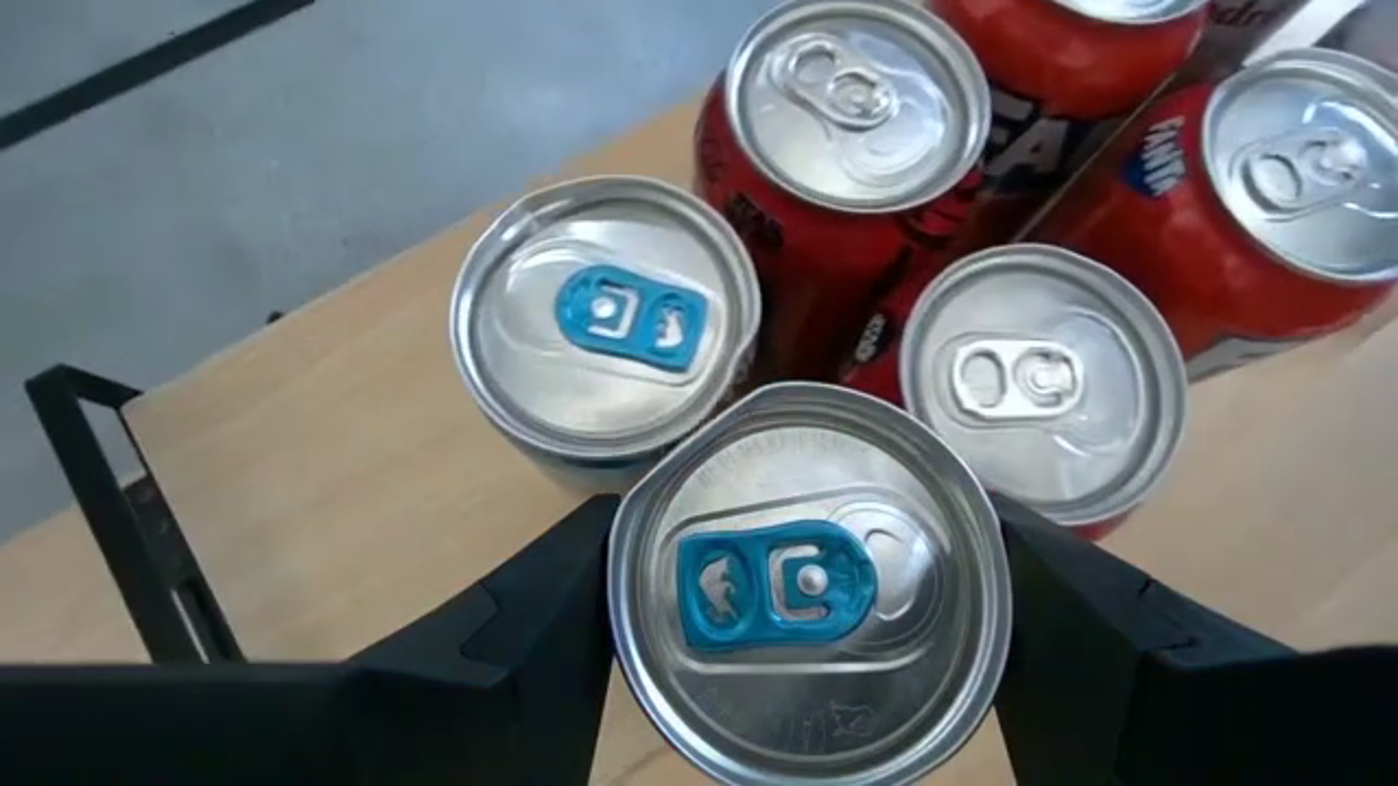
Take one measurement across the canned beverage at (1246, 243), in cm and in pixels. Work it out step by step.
Actual size ≈ 6.1 cm
Endpoints: (1189, 87), (1285, 347)
Size in pixels = sqrt((1285 - 1189)^2 + (347 - 87)^2) = 277 px
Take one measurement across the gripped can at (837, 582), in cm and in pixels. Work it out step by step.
Actual size ≈ 4.7 cm
Endpoints: (608, 582), (1008, 582)
Size in pixels = 1008 - 608 = 400 px
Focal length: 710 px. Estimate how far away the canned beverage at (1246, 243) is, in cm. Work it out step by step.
Distance = focal length * actual size / size in pixels = 710 * 6.1 / 277 = 15.6 cm
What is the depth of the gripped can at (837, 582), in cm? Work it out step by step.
Distance = focal length * actual size / size in pixels = 710 * 4.7 / 400 = 8.3 cm
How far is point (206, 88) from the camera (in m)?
1.320
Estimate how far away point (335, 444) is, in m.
0.247
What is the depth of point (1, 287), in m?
1.198
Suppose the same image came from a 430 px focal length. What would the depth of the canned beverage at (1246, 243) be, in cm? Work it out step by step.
Distance = focal length * actual size / size in pixels = 430 * 6.1 / 277 = 9.5 cm
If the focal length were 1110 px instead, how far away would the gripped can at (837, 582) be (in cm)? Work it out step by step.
Distance = focal length * actual size / size in pixels = 1110 * 4.7 / 400 = 13.0 cm
